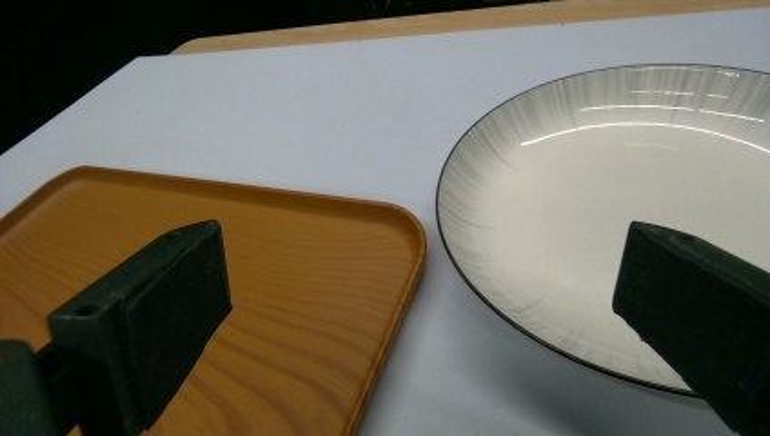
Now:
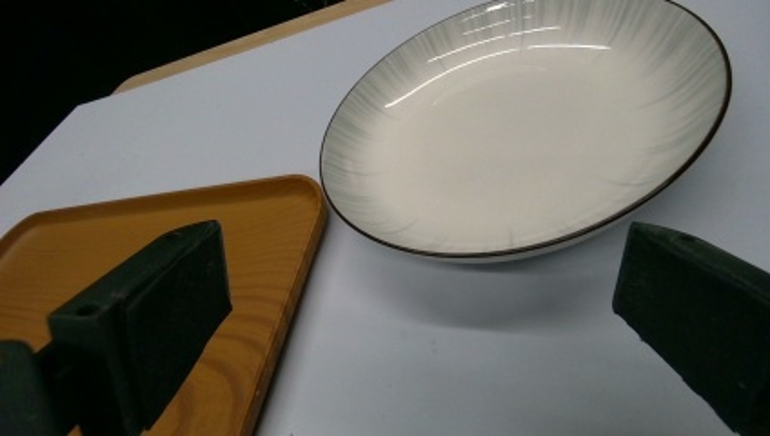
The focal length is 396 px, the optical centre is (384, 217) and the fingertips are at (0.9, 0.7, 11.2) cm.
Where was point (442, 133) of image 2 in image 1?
[566, 198]
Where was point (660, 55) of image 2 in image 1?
out of view
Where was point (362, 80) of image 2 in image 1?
[487, 116]
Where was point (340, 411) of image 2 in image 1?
out of view
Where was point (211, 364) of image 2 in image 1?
[273, 404]
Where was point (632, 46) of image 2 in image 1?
out of view
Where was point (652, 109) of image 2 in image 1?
out of view
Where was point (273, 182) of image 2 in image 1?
[363, 205]
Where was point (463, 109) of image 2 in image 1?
[593, 177]
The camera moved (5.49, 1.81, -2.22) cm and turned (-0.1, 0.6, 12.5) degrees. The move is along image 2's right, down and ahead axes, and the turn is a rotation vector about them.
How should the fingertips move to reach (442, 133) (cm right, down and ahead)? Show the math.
Match in image 1: (566, 198)
Lens distortion: small
Without the rotation = (566, 198) rotated by (0.1, -0.6, -12.5) degrees = (553, 159)
Disparity in x = 553 − 442 = 111 px
Pixels from centre = 553 − 384 = 169 px
Depth = (focal length × move right − pixels from centre × move ahead) ÷ disparity = (396 × 5.49 − 169 × (-2.22)) ÷ 111 = (2174.04 − (-375.18)) ÷ 111 = 2549.22 ÷ 111 = 23.0 cm
Right of the camera = (x − centre x) × depth ÷ focal length = (442 − 384) × 23.0 ÷ 396 = 3.4 cm
Down from the camera = (y − centre y) × depth ÷ focal length = (133 − 217) × 23.0 ÷ 396 = -4.9 cm
From the fingertips = (right, down, depth) − fingertips = (3.4, -4.9, 23.0) − (0.9, 0.7, 11.2) = (2.5, -5.6, 11.8) cm
Is that point where the fingertips would close? no
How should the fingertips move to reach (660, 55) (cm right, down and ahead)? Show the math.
Match in image 1: out of view, so can't triangulate
Depth ≈ 17.5 cm
Right of the camera ≈ 12.3 cm
Down from the camera ≈ -7.3 cm
From the fingertips = (right, down, depth) − fingertips = (12.3, -7.3, 17.5) − (0.9, 0.7, 11.2) = (11.4, -8.0, 6.3) cm
Is that point where the fingertips would close? no
